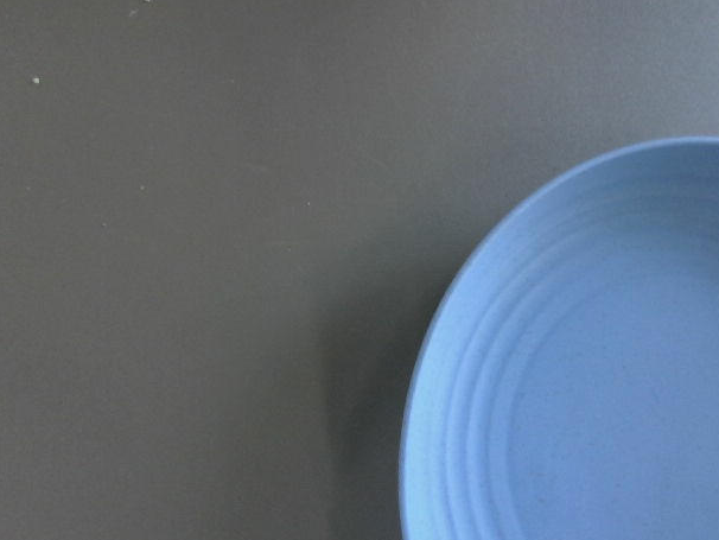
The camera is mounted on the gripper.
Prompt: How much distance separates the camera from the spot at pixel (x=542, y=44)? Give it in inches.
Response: I'd say 8.3 in.

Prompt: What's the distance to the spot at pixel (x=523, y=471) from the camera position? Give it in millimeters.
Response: The spot at pixel (x=523, y=471) sits about 185 mm away.

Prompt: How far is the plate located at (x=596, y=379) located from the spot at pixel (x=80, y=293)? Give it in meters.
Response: Straight line: 0.179 m.

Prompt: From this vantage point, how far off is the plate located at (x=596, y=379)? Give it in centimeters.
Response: Close to 19.2 cm.

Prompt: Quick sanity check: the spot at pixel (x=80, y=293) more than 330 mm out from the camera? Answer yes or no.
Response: no

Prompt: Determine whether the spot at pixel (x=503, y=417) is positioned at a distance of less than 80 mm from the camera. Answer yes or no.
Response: no

